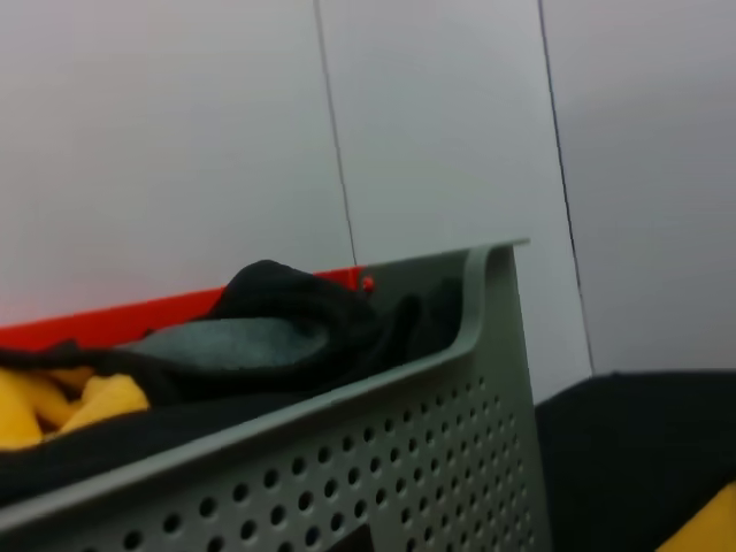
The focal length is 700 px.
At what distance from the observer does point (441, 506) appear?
0.253 metres

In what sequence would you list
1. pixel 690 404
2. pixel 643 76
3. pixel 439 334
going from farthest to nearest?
pixel 643 76 > pixel 690 404 > pixel 439 334

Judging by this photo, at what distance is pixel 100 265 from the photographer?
16.74 inches

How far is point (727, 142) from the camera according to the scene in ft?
2.307

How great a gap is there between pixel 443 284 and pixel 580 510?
22.9 cm

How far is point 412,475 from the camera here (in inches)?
9.51

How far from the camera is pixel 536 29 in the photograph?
75.7 cm

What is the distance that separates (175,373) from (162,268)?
229 mm

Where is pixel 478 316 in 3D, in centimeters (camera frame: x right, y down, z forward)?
(4.5, 1.4, 26.4)

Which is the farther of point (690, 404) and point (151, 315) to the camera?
point (690, 404)

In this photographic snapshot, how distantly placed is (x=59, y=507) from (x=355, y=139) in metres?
0.432

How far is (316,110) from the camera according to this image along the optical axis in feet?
1.728

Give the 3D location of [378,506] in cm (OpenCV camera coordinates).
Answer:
(0.6, 7.4, 22.8)

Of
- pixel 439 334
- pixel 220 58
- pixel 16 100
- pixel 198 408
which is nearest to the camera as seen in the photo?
pixel 198 408

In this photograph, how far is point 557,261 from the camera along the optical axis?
74.2 cm

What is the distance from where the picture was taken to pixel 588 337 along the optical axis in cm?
77.7

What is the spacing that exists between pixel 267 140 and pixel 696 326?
496 millimetres

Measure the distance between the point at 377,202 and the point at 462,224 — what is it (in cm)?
10.7

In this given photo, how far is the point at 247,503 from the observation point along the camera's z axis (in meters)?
0.191

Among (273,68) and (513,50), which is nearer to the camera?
(273,68)

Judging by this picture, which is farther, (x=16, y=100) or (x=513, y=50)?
(x=513, y=50)

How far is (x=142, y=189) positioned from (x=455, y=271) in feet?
0.700

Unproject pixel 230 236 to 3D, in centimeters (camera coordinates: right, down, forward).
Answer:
(-8.8, -2.9, 47.8)
